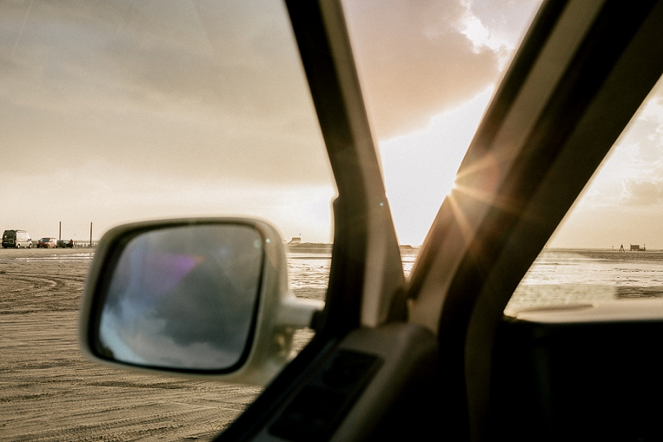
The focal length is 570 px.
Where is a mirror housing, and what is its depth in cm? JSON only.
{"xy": [191, 298], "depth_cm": 57.3}
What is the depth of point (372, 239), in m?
0.57
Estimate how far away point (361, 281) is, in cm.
57.5
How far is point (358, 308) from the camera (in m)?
0.57
